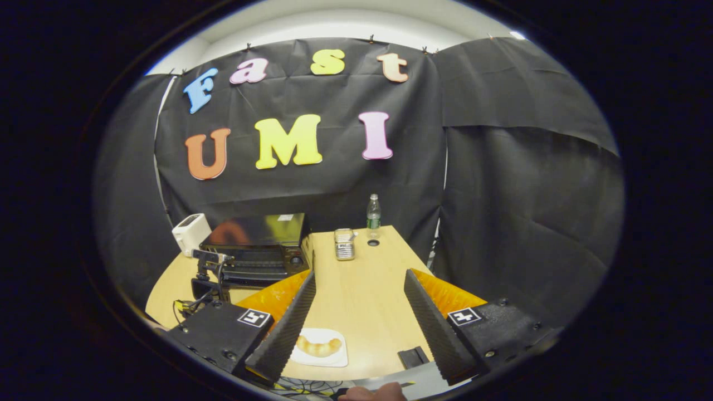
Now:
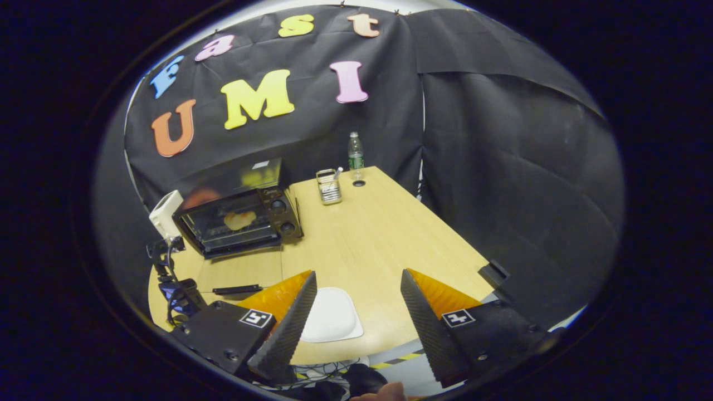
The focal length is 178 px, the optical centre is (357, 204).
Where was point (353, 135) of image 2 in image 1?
[373, 197]
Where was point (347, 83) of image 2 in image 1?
[373, 137]
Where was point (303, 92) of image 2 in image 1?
[331, 143]
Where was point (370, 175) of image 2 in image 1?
[385, 235]
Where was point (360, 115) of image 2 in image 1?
[383, 172]
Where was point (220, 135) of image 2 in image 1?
[251, 172]
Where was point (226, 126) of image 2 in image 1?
[257, 165]
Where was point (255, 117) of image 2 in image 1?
[285, 162]
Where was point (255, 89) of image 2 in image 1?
[287, 132]
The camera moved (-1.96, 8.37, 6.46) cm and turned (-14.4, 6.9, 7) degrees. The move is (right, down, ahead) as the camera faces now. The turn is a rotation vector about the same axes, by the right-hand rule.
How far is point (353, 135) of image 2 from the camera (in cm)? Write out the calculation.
In image 1: (373, 197)
Lens distortion: too large to triangulate
Estimated depth ≈ 68.2 cm
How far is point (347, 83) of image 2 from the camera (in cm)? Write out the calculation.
In image 1: (373, 137)
Lens distortion: too large to triangulate
Estimated depth ≈ 70.8 cm
